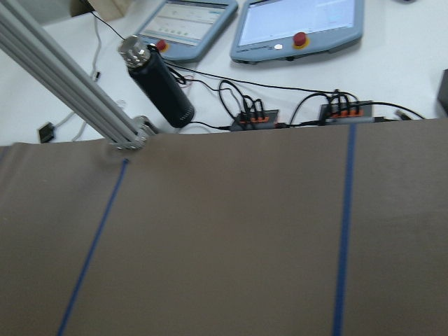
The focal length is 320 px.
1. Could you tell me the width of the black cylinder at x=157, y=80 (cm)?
The real-world width of the black cylinder at x=157, y=80 is close to 6.3 cm.
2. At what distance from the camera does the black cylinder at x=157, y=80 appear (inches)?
The depth of the black cylinder at x=157, y=80 is 22.5 in.
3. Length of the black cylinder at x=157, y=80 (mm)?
The object referred to as the black cylinder at x=157, y=80 is roughly 190 mm long.
